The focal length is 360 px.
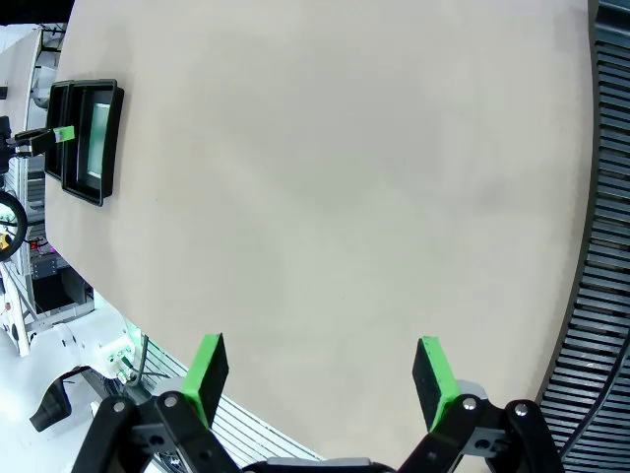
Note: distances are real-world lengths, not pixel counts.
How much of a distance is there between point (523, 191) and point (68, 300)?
301.1 centimetres

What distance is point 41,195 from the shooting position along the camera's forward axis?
1.381 m

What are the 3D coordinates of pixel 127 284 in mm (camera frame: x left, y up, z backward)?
(295, -61, -497)

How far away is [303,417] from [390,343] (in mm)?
149

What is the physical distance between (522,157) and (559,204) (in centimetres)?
4.6

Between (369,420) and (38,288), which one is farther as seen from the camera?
(38,288)

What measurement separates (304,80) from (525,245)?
9.29 inches

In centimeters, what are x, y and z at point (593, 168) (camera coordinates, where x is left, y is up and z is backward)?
(-20.4, 5.7, -19.6)

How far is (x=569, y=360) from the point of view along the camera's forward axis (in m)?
0.209

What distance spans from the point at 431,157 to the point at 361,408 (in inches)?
9.78

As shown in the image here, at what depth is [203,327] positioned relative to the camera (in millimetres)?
421

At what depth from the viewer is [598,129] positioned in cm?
17.9

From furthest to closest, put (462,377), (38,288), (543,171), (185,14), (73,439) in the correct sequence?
(73,439) → (38,288) → (185,14) → (462,377) → (543,171)

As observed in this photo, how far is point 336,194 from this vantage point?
304mm

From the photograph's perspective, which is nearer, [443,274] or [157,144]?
[443,274]

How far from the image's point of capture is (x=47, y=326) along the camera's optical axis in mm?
1595

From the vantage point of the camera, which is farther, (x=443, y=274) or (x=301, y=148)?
(x=301, y=148)

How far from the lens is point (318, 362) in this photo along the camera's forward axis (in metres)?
0.344

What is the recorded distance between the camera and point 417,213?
0.896ft

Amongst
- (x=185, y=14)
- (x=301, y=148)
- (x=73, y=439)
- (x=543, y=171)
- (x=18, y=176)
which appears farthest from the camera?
(x=73, y=439)

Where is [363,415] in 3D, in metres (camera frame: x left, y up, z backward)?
(-0.049, -0.174, -0.329)

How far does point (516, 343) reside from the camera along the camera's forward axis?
0.815 feet

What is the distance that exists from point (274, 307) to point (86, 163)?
17.18 inches
